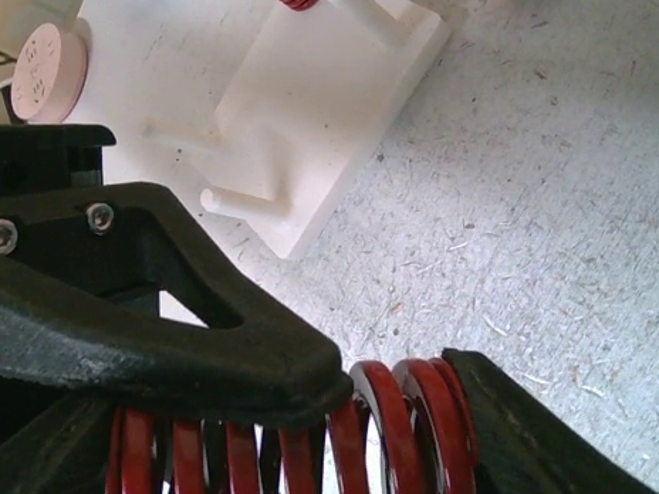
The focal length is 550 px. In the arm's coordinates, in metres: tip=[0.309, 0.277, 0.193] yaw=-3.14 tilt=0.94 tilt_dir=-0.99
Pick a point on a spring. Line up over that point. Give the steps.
Spring: pixel (253, 466)
Spot straight below the gripper: (282, 383)
Gap right in the image ~ 0.003 m
Gap up in the image ~ -0.011 m
Image right, in the arm's axes = (cos(yaw), sin(yaw)) = (cos(-3.14), sin(-3.14)) = (-1.000, -0.002)
Image up, in the arm's axes = (-sin(yaw), cos(yaw)) = (0.002, -1.000)
Move = gap right * image right + gap up * image up = 0.003 * (-1.000, -0.002) + (-0.011) * (0.002, -1.000) = (-0.003, 0.011) m
New position = tip + move = (0.309, 0.277) + (-0.003, 0.011) = (0.306, 0.288) m
Length of the move = sqrt((-0.003)**2 + 0.011**2) = 0.011 m
Lined up to begin with (within 0.02 m)? 0.011 < 0.02, so yes
